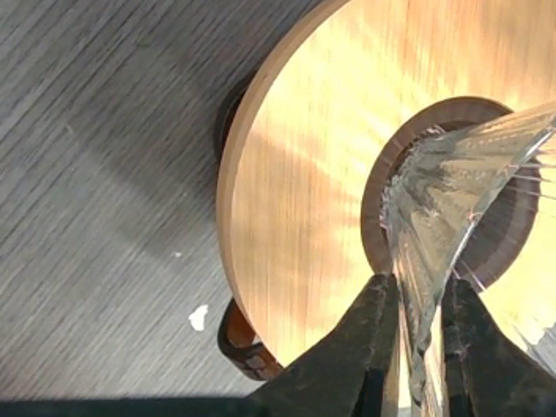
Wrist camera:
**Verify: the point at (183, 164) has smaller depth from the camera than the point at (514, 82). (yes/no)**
No.

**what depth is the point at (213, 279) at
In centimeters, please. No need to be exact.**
26 centimetres.

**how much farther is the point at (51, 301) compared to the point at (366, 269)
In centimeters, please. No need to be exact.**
8 centimetres.

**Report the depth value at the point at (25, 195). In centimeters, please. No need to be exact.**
23 centimetres.

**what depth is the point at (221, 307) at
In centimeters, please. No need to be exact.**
27 centimetres.

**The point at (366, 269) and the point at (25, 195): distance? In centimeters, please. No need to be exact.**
12 centimetres.

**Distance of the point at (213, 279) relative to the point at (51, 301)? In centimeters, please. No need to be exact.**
5 centimetres.

